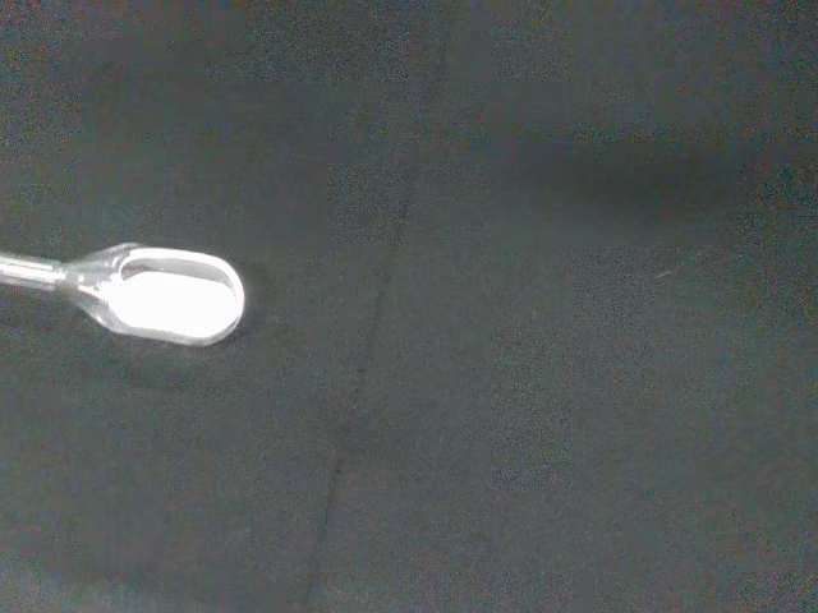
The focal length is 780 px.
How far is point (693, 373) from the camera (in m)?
0.324
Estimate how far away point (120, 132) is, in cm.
35.6
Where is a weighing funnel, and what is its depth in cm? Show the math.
Pixel: (160, 294)
Opposite edges: (114, 333), (129, 243)
Size in pixels = √((129 - 114)² + (333 - 243)²) = 91 px
Real size ≈ 3.7 cm
Depth = focal length · real size / size in pixels = 780 · 3.7 / 91 = 31.7 cm
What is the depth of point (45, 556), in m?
0.277
